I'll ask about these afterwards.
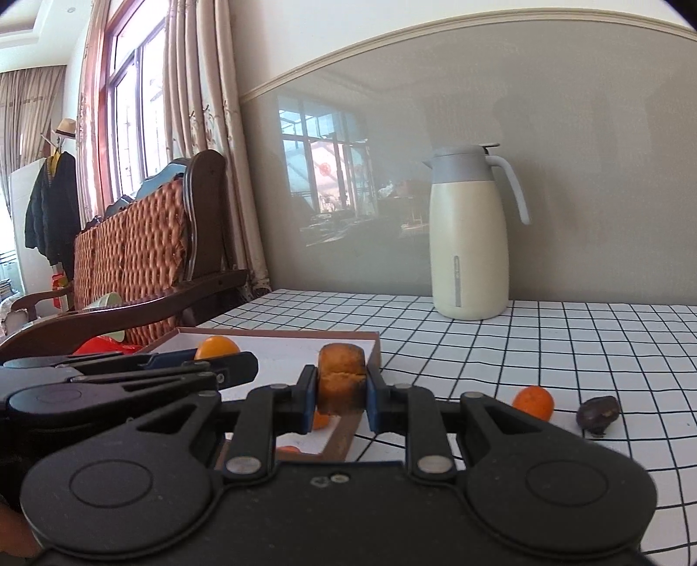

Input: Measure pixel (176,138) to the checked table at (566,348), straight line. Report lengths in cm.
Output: Roughly 110.3 cm
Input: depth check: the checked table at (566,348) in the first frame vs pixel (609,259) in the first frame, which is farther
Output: Pixel (609,259) in the first frame
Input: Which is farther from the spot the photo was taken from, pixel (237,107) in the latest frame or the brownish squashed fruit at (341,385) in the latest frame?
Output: Pixel (237,107) in the latest frame
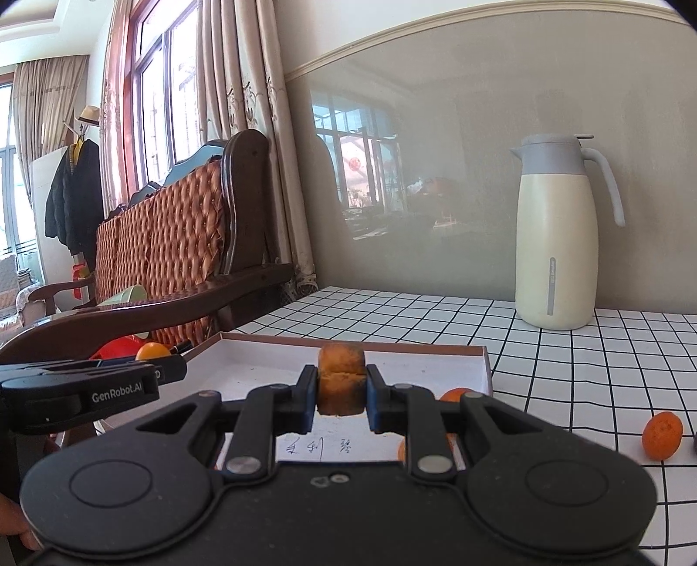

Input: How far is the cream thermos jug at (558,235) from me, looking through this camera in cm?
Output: Roughly 35.2 cm
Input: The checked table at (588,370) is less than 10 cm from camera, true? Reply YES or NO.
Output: NO
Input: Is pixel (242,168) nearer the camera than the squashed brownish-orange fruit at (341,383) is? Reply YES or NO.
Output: NO
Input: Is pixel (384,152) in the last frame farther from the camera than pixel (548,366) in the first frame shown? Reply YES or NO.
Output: YES
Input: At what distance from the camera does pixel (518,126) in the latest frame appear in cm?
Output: Roughly 44.4 cm
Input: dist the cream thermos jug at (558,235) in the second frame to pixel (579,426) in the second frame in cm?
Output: Roughly 25.1 cm
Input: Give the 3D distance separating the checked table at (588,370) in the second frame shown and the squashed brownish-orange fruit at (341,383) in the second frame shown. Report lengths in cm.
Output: Roughly 32.4 cm
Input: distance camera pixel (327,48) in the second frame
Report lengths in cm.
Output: Roughly 61.6 cm
